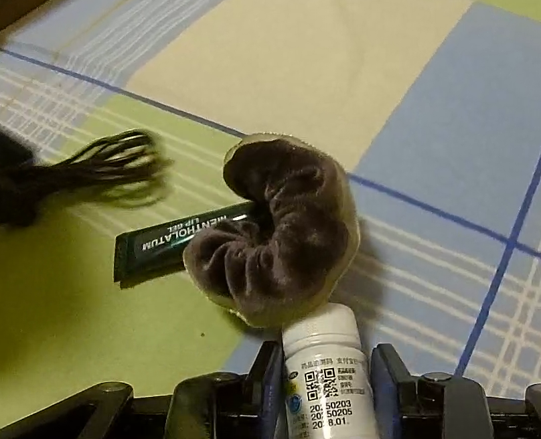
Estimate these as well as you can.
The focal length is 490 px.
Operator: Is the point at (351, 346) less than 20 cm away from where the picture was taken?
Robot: Yes.
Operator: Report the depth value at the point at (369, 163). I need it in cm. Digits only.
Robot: 22.0
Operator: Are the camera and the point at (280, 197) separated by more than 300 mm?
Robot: No.
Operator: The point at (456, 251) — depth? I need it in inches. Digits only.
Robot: 7.4
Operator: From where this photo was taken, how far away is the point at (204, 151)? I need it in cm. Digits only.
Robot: 23.7
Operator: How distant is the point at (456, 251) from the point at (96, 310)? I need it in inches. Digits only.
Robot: 5.8
